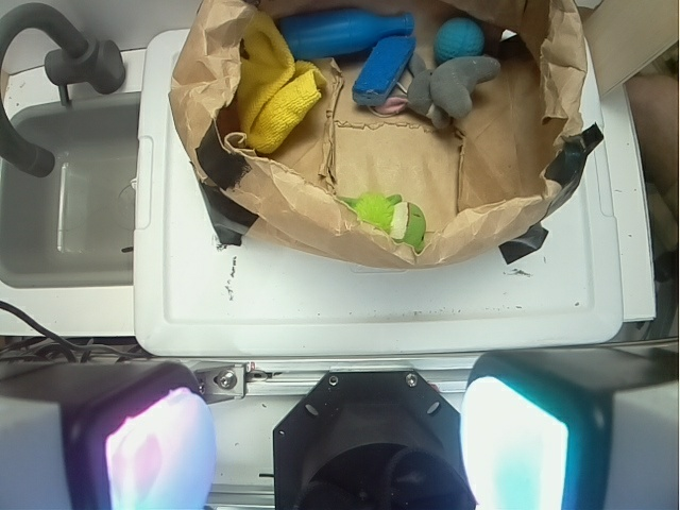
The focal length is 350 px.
estimated depth of the dark curved faucet at column 89, row 66 = 29 centimetres
estimated depth of point column 228, row 423 = 30 centimetres
estimated depth of point column 434, row 390 = 26 centimetres
estimated depth of point column 332, row 386 = 27 centimetres
estimated depth of point column 209, row 207 = 21 centimetres
estimated depth of point column 285, row 354 = 28 centimetres
